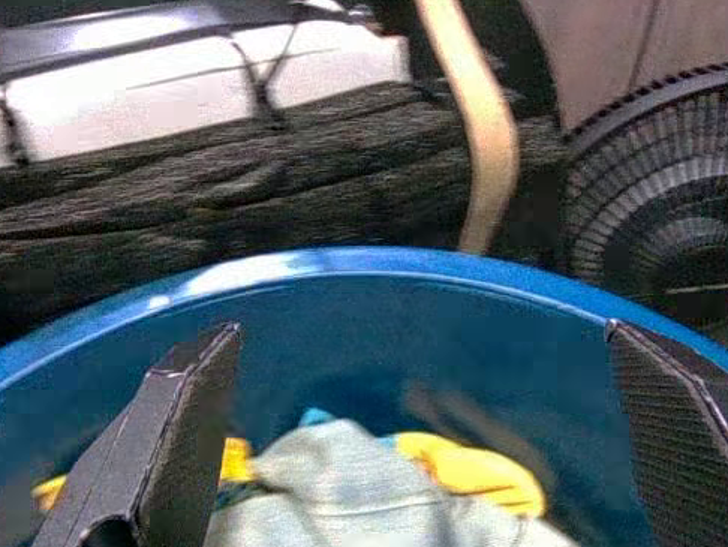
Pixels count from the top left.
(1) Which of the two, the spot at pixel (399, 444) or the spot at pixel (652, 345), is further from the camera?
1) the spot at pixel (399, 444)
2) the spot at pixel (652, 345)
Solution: 1
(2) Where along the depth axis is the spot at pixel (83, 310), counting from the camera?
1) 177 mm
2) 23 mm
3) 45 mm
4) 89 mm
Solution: 1
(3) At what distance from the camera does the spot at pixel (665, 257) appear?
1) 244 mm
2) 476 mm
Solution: 2
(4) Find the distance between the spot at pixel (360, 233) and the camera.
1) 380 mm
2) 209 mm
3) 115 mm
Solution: 2
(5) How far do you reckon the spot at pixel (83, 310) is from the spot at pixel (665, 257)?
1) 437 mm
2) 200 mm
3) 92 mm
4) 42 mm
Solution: 1
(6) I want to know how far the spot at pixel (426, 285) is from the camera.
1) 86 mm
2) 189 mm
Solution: 2
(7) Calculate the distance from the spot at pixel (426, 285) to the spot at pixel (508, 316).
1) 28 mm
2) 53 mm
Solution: 1
